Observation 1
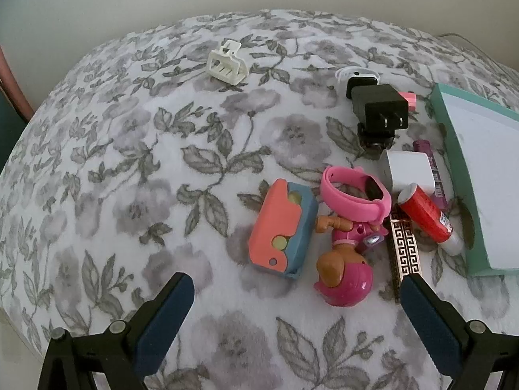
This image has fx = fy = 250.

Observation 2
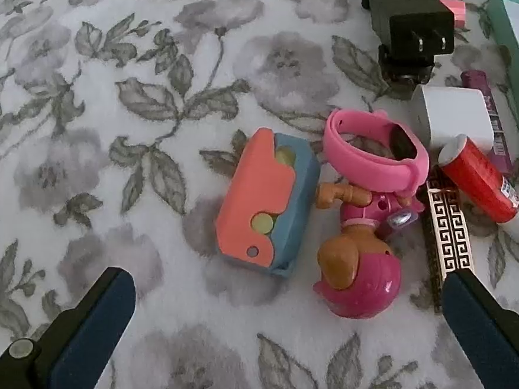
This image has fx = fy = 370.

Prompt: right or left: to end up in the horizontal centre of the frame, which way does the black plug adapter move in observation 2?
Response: left

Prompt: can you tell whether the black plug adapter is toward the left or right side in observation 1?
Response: right

